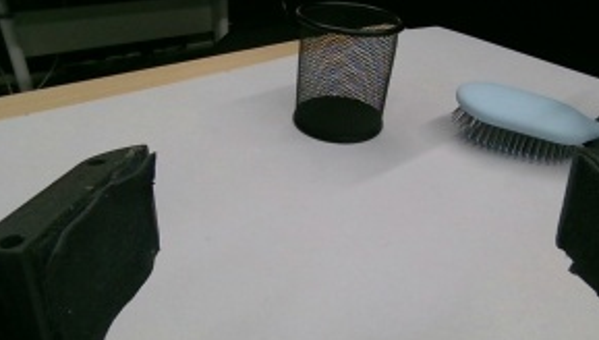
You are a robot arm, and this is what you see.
The camera is separated from the surface at (x=486, y=94) by 399 millimeters.
The camera is separated from the surface at (x=413, y=50) by 610 millimeters.
The camera is separated from the surface at (x=583, y=318) by 242 millimeters.
The camera is separated from the surface at (x=423, y=117) by 441 millimeters.
The camera is separated from the surface at (x=595, y=208) by 83 millimeters.
The camera is separated from the surface at (x=216, y=100) by 447 millimeters.
Measured from the camera, the surface at (x=141, y=94) is 450 millimeters away.
